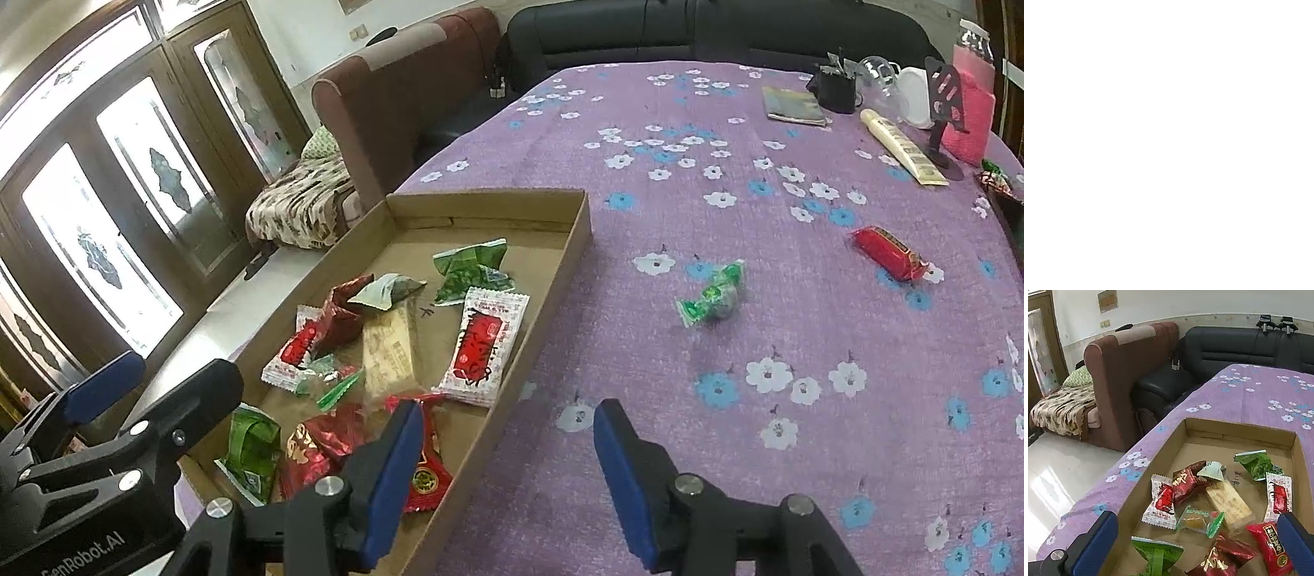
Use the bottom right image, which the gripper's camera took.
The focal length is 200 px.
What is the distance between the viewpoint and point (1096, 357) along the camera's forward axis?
3.894 feet

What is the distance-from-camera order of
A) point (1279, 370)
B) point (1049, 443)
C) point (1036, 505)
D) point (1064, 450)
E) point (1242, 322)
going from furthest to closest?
point (1049, 443)
point (1064, 450)
point (1242, 322)
point (1036, 505)
point (1279, 370)

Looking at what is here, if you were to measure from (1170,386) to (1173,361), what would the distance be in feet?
1.300

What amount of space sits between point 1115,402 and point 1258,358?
3.697 ft

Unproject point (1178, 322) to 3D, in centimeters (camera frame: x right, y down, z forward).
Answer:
(3.4, -113.6, 181.6)

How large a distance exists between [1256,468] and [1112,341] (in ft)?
4.200

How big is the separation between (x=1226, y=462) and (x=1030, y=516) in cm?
168.5

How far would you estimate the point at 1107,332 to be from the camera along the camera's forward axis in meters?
2.279

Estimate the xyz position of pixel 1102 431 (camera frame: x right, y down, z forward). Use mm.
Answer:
(-564, -20, 1581)

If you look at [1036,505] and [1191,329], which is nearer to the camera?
[1036,505]

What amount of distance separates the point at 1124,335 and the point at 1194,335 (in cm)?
64.5

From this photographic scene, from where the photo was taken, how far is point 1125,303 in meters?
1.948

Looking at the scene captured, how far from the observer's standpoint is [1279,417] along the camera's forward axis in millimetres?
398

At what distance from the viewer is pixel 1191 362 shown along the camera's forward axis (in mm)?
1636

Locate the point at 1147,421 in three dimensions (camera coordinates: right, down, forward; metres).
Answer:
(-0.181, -0.087, 1.550)

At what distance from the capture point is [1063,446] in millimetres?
1955

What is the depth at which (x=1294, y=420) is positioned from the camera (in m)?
0.381

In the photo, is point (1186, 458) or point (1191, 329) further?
point (1191, 329)

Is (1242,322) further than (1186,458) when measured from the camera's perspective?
Yes

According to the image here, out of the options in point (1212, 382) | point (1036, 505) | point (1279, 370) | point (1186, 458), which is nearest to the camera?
point (1186, 458)

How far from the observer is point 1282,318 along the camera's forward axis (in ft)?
4.104

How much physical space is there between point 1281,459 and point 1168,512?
0.676 ft

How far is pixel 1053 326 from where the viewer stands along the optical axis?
2463 millimetres
